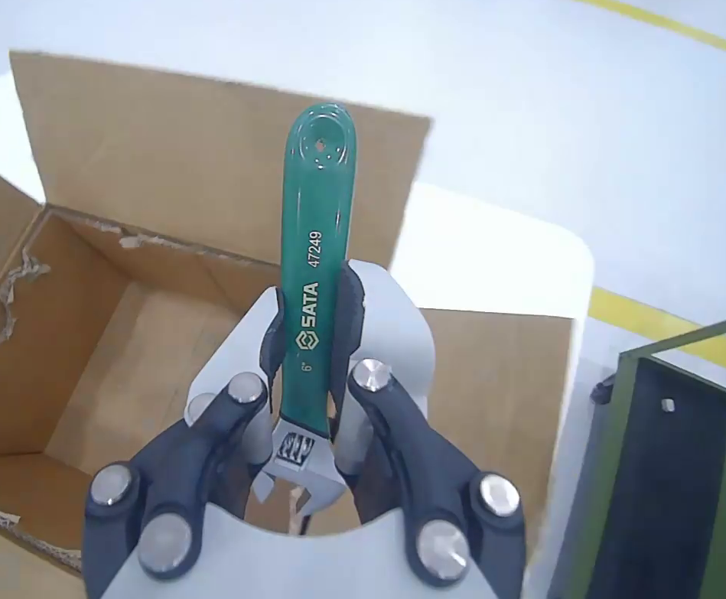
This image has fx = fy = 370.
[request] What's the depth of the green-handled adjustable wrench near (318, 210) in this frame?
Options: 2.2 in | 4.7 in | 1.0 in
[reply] 4.7 in
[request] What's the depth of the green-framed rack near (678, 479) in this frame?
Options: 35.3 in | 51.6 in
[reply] 35.3 in
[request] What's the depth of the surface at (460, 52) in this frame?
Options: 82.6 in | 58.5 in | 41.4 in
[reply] 58.5 in
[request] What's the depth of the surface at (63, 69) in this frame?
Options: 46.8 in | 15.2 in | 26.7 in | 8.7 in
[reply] 8.7 in
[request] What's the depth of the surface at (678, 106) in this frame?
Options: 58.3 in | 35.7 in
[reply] 58.3 in
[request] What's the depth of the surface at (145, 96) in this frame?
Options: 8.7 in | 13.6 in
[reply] 8.7 in
